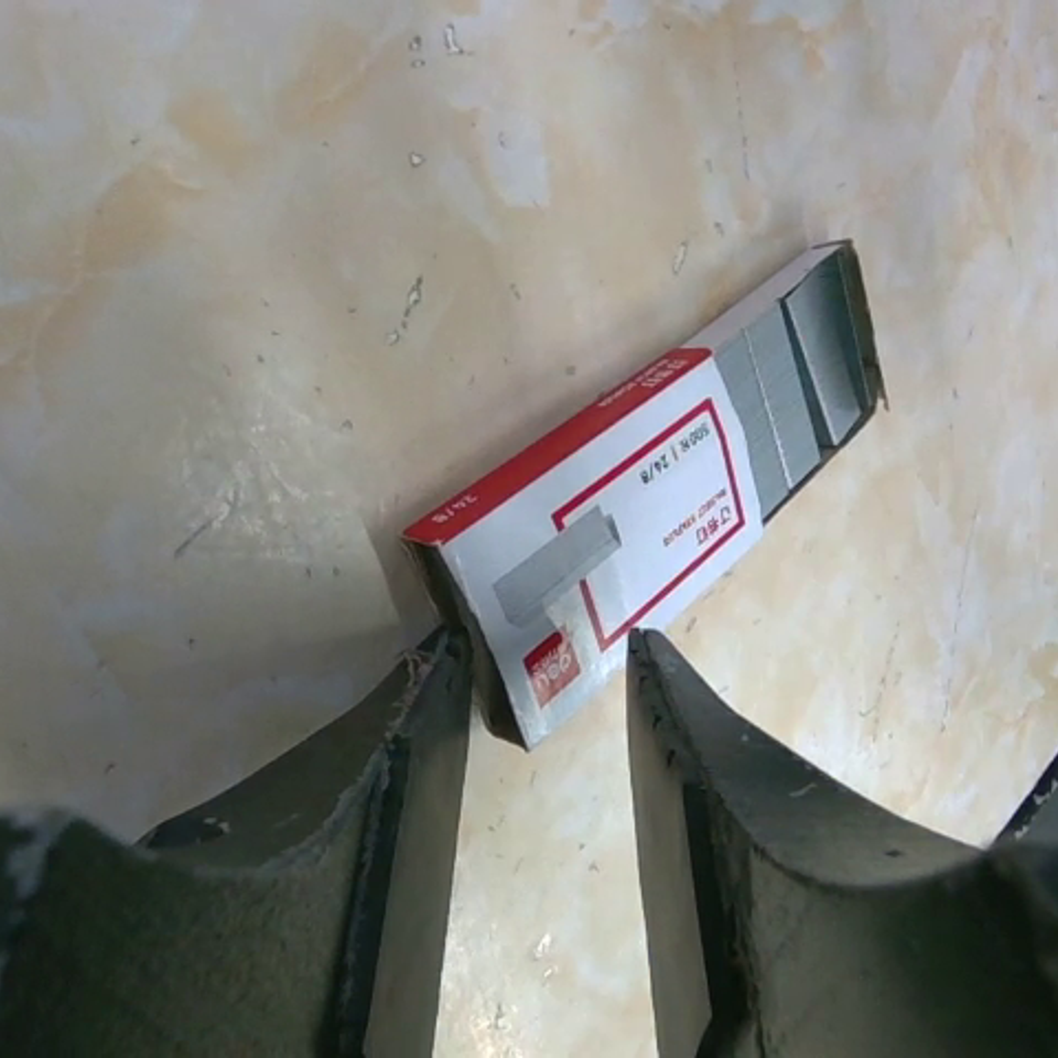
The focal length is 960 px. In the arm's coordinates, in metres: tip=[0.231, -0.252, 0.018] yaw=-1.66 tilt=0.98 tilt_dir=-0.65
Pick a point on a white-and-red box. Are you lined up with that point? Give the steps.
White-and-red box: pixel (591, 534)
Spot straight below the gripper: (539, 652)
Offset right in the image ≈ 0.010 m
Offset up in the image ≈ 0.018 m
Image right, in the arm's axes = (cos(yaw), sin(yaw)) = (cos(-1.66), sin(-1.66)) = (-0.089, -0.996)
Image up, in the arm's axes = (-sin(yaw), cos(yaw)) = (0.996, -0.089)
Move = offset right × image right + offset up × image up = 0.010 × (-0.089, -0.996) + 0.018 × (0.996, -0.089) = (0.017, -0.012) m
Target = tip + move = (0.231, -0.252) + (0.017, -0.012) = (0.248, -0.264) m
Distance to move = √(0.017² + (-0.012)²) = 0.021 m
Lined up (within 0.02 m)? 0.021 ≥ 0.02, so no
